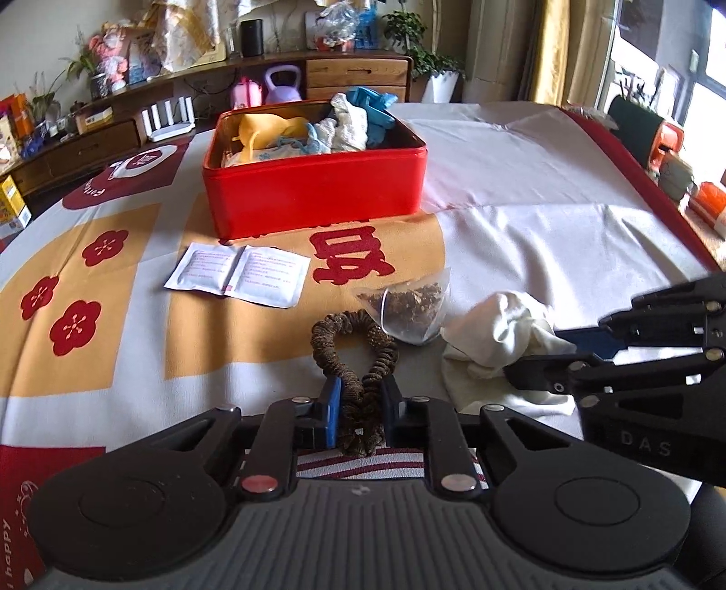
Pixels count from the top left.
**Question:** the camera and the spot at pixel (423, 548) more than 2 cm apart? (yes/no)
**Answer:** yes

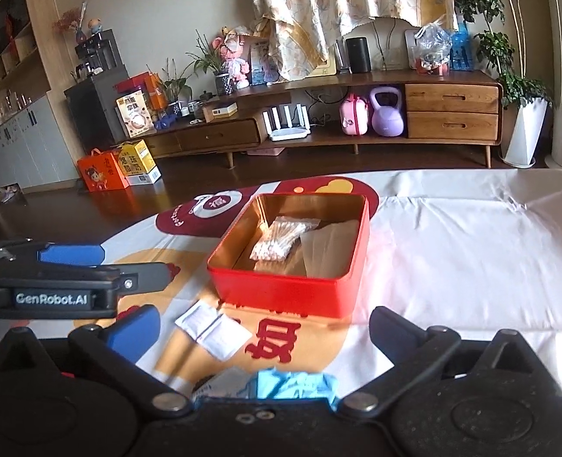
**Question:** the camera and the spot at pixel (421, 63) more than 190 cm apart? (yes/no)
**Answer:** no

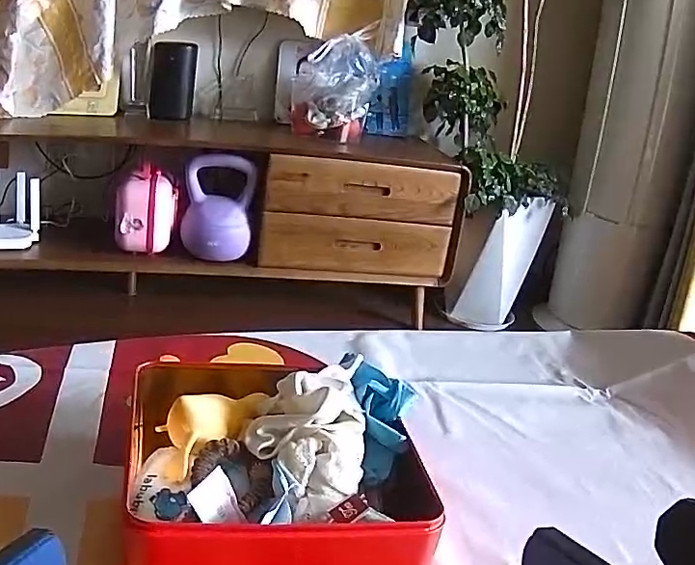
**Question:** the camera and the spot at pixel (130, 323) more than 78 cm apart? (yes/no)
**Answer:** yes

